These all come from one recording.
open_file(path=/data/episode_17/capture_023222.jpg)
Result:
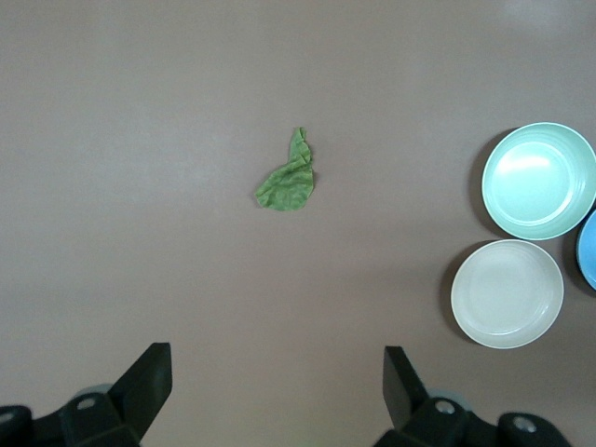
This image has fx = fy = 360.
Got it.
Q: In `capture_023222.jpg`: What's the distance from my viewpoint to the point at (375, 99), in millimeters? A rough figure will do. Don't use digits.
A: six hundred fourteen millimetres
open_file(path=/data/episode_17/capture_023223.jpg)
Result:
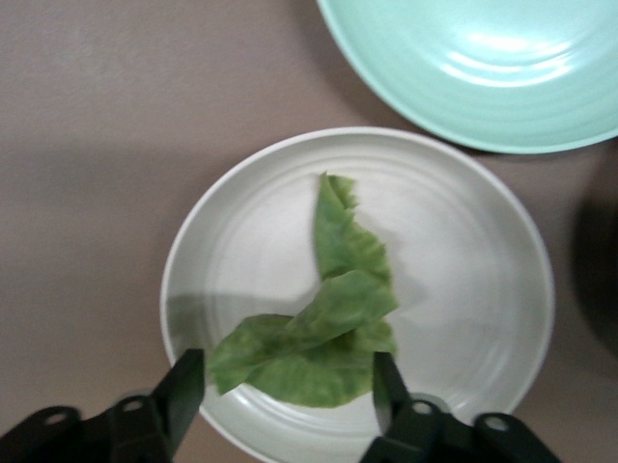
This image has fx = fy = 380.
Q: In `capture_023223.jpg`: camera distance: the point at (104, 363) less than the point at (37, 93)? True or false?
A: false
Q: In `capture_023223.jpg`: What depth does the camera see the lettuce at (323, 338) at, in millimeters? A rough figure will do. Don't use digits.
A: one hundred eighty-four millimetres
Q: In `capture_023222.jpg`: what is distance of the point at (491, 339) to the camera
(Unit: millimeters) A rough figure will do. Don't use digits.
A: six hundred forty-nine millimetres
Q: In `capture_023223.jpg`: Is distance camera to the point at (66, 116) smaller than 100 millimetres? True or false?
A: false
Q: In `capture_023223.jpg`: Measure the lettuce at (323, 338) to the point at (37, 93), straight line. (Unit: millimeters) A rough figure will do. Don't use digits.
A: one hundred ninety-two millimetres
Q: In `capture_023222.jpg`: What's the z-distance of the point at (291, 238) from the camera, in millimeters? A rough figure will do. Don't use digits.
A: six hundred thirty-nine millimetres
